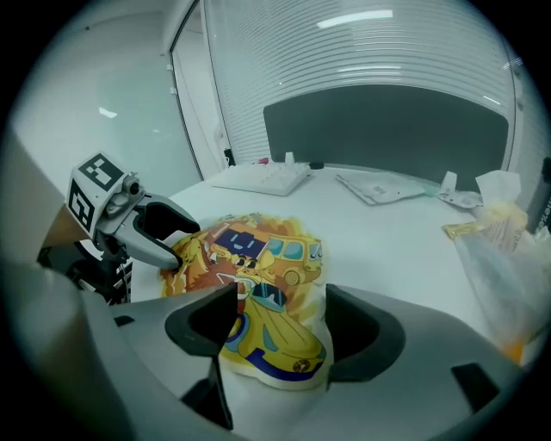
quick q: the spot at 220,156 under 300cm from the cam? Answer yes or no.
Yes.

Camera-to-spot at 191,111 range? A rough figure will do.
Approx. 116cm.

delta depth the spot at 384,160 vs the spot at 301,338? A rough figure will do.
Approx. 22cm.

Is the spot at 247,155 less than 50cm away from where the picture was taken? Answer yes or no.
No.

Checking: how far is the spot at 295,299 from my camera right now? A rough figure will do.
Approx. 10cm.

What's the z-distance of the spot at 188,254 from the camera? A rough figure will do.
Approx. 17cm.

need distance the spot at 301,338 to the spot at 220,156
A rough figure will do.
Approx. 225cm.

